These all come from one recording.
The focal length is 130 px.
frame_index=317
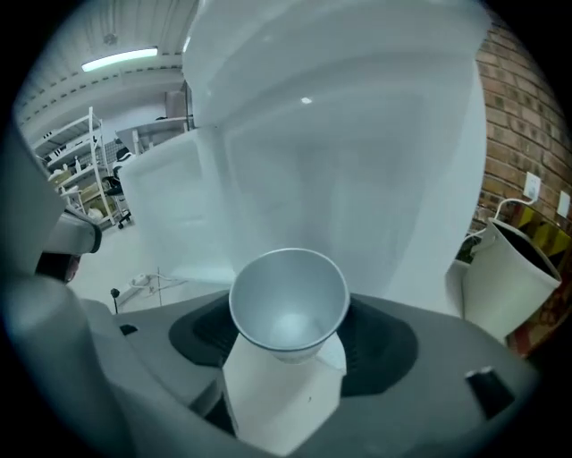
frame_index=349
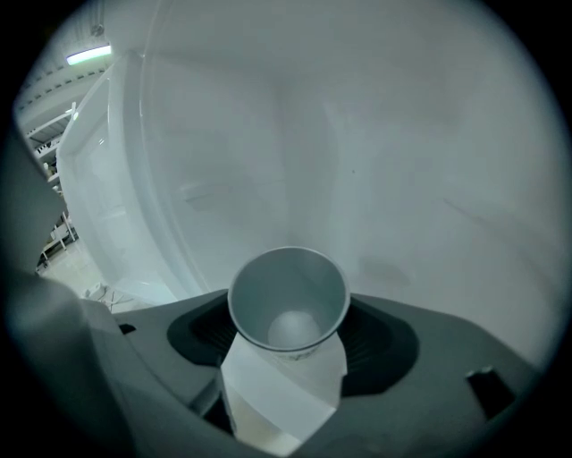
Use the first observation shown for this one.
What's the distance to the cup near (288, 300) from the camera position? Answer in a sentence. The camera is separated from the cup near (288, 300) by 98 millimeters.
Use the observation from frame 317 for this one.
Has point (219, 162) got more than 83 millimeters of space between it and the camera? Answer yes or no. Yes.
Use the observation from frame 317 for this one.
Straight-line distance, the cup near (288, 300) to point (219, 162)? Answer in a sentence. A straight line from the cup near (288, 300) to point (219, 162) would be 199 millimeters long.
